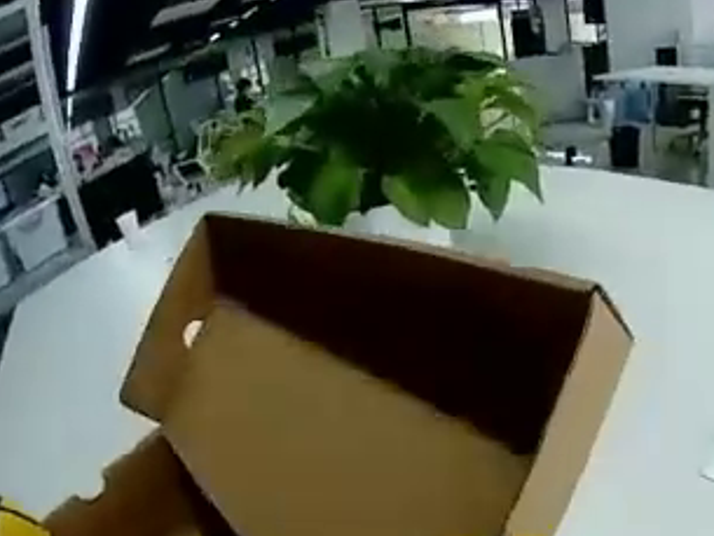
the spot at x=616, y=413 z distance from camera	13.5in.
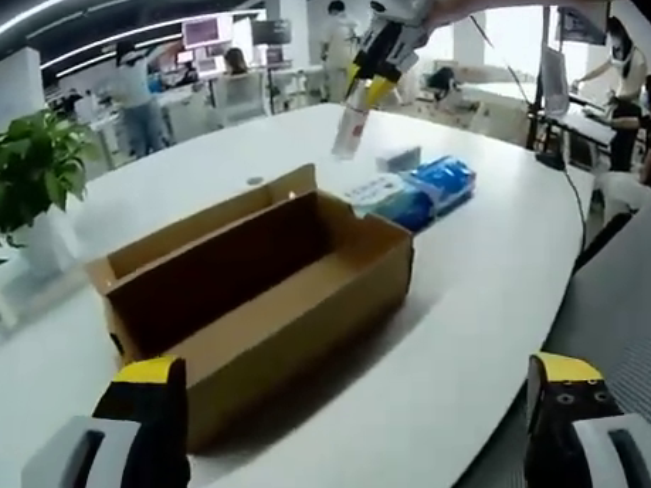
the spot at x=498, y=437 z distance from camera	7.6in.
